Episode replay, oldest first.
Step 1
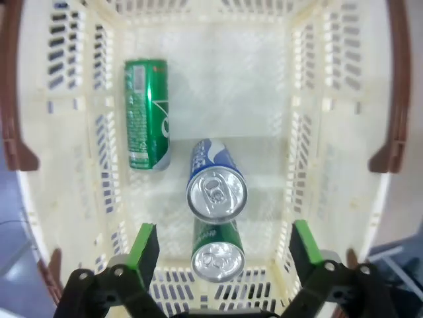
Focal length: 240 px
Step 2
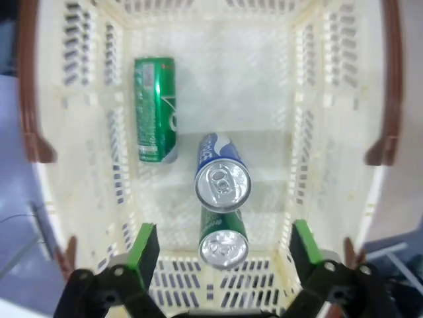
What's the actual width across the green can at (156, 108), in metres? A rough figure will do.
Roughly 0.05 m
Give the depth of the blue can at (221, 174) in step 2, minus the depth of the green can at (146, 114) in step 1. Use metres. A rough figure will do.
-0.05 m
